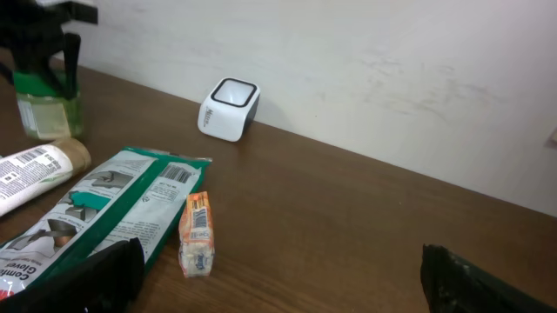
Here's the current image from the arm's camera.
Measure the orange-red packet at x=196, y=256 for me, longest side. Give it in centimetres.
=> 8.3 centimetres
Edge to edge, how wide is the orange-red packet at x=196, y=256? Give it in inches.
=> 1.2 inches
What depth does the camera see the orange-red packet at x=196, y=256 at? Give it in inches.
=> 10.3 inches
